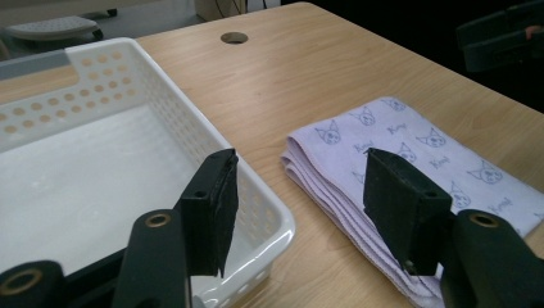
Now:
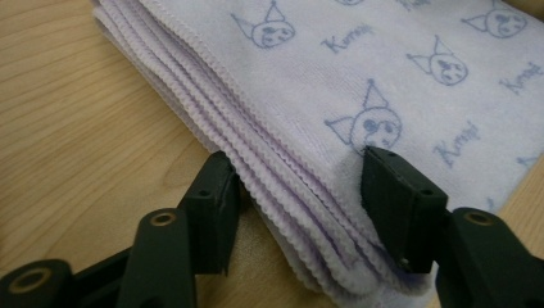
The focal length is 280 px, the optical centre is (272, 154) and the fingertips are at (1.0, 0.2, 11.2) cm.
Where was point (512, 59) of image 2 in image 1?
[495, 195]
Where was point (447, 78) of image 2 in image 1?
[458, 204]
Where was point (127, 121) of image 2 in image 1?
[304, 218]
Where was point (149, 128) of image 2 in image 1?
[314, 222]
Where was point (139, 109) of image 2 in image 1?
[309, 212]
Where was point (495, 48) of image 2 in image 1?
[486, 188]
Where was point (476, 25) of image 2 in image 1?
[475, 175]
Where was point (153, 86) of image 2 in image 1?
[314, 201]
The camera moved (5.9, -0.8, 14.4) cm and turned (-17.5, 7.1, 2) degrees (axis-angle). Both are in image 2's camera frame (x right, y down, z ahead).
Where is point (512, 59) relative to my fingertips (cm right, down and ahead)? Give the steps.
In image 1: (495, 195)
Lens distortion: small
Without the rotation = (495, 195) rotated by (17.5, -7.1, -2) degrees = (444, 102)
Parallax in x = 444 - 512 = -68 px
Pixels from centre = 444 - 272 = 172 px
Depth = (focal length * move right - pixels from centre * move ahead) / parallax = (280 * 5.9 - 172 * 14.4) / (-68) = (1652 - 2476.8) / (-68) = -824.8 / (-68) = 12.1 cm
Right of the camera ≈ 10.5 cm
Down from the camera ≈ -4.2 cm
From the fingertips = (right, down, depth) - fingertips = (10.5, -4.2, 12.1) - (1.0, 0.2, 11.2) = (9.5, -4.4, 0.9) cm
Between the fingers? no
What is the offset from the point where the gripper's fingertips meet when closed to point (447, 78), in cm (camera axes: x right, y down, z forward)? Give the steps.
In image 1: (458, 204)
Lens distortion: small, but there's too little parallax to triangulate reliably
Depth ≈ 10.7 cm
Right of the camera = (x - centre x) * depth / focal length = (447 - 272) * 10.7 / 280 = 6.7 cm
Down from the camera = (y - centre y) * depth / focal length = (78 - 154) * 10.7 / 280 = -2.9 cm
From the fingertips = (right, down, depth) - fingertips = (6.7, -2.9, 10.7) - (1.0, 0.2, 11.2) = (5.7, -3.1, -0.5) cm
Between the fingers? no
